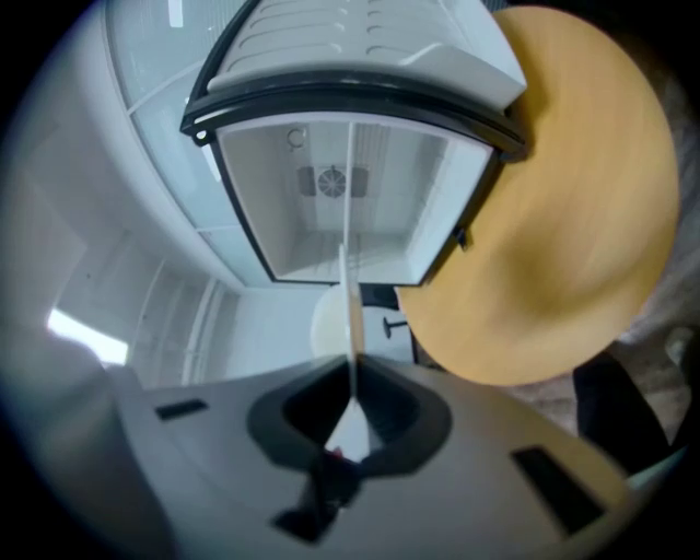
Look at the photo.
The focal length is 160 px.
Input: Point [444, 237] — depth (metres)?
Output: About 0.313 metres.
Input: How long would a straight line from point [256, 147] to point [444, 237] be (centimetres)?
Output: I'd say 41.5 centimetres.
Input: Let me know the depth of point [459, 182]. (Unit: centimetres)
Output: Approximately 24.4 centimetres.
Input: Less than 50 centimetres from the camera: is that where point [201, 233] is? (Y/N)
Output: N
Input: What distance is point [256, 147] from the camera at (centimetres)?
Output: Maybe 23.8 centimetres.
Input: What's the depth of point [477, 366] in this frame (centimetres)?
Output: It's roughly 24.9 centimetres from the lens.
